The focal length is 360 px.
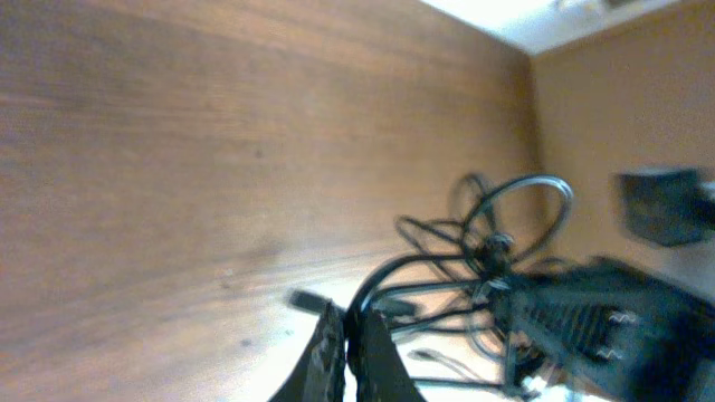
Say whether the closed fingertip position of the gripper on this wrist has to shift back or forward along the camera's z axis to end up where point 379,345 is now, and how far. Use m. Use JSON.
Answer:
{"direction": "back", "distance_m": 0.022}

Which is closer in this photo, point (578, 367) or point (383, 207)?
point (578, 367)

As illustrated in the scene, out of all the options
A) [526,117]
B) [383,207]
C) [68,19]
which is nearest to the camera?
[68,19]

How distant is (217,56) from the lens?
366 mm

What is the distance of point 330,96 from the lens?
1.518 feet

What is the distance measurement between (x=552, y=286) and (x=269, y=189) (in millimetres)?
285

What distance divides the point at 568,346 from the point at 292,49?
0.398m

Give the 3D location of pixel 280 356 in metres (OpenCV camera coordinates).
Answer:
(-0.083, 0.166, 0.387)

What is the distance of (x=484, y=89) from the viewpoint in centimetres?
73.8

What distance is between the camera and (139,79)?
12.47 inches

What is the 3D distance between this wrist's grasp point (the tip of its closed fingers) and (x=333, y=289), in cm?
35.4

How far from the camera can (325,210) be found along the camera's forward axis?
44.2cm

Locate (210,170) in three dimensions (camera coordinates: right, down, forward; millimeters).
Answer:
(-144, -30, 352)

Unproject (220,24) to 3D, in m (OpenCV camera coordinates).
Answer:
(-0.142, -0.184, 0.372)

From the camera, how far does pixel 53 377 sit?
26.3 cm

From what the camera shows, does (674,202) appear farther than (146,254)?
No

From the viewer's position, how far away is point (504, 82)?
805mm

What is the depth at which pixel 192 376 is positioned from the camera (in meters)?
0.327

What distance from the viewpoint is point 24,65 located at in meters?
0.266

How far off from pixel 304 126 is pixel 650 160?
76.6 centimetres

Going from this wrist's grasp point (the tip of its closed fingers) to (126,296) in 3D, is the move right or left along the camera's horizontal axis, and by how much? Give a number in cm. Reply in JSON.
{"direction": "left", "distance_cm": 19.0}

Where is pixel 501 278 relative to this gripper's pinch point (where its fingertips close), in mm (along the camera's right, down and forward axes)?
(90, 14, 130)

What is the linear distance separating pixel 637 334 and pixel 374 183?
0.350 metres

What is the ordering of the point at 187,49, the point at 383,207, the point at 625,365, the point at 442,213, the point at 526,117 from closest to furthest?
the point at 625,365
the point at 187,49
the point at 383,207
the point at 442,213
the point at 526,117

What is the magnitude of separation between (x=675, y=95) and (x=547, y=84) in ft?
0.838

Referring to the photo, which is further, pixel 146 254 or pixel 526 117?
pixel 526 117

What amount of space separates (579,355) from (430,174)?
411 millimetres
